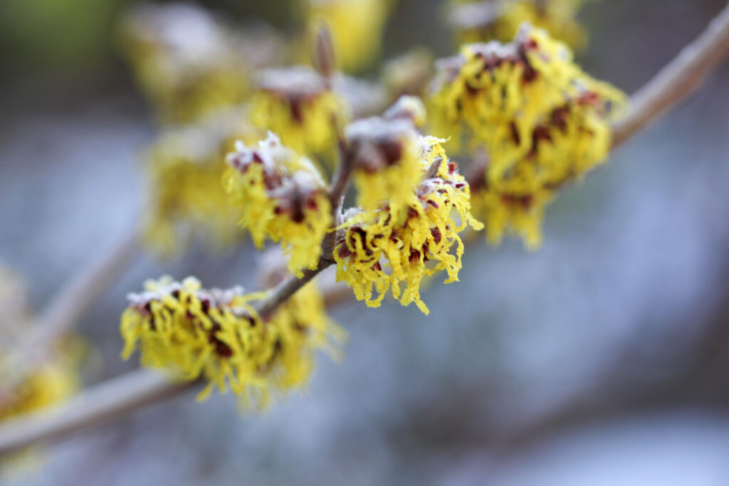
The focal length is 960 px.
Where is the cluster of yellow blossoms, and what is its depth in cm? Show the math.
Location: (524, 124)
Edges: (520, 30), (537, 245)
Apparent span = sqrt((537 - 520)^2 + (245 - 30)^2) = 216 px
Real span: about 3.3 cm
Distance = focal length * real span / apparent span = 960 * 3.3 / 216 = 14.7 cm
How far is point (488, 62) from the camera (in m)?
0.141
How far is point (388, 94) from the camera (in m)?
0.193
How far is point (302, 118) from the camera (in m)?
0.165
